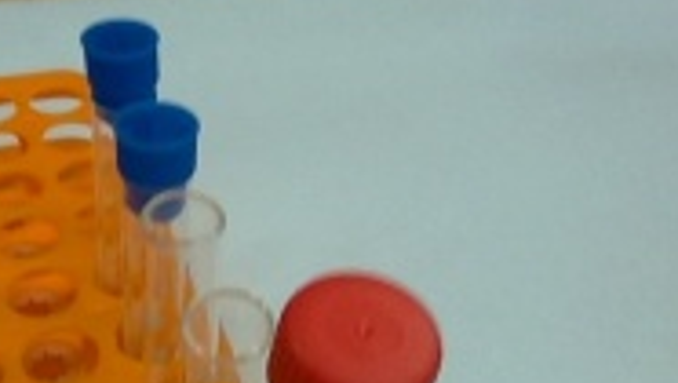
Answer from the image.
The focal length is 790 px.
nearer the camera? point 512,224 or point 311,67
Point 512,224

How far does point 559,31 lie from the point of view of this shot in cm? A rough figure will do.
49 cm

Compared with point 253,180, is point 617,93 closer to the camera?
No

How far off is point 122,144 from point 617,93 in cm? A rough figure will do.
35 cm

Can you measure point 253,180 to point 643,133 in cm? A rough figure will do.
20 cm

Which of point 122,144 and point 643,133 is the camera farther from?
Point 643,133

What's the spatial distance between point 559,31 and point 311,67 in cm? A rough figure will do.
16 cm

